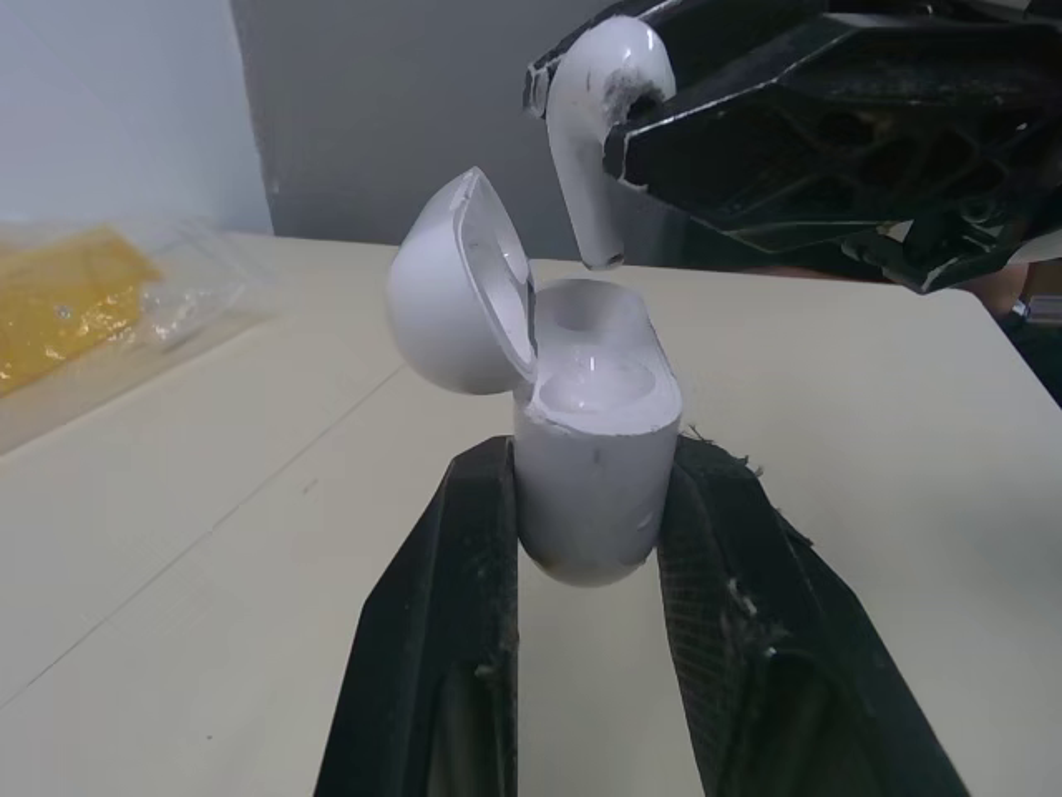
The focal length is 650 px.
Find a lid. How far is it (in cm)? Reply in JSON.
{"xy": [458, 286], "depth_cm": 6.7}
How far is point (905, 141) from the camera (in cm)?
7.6
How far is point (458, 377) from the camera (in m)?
0.076
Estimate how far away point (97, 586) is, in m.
0.258
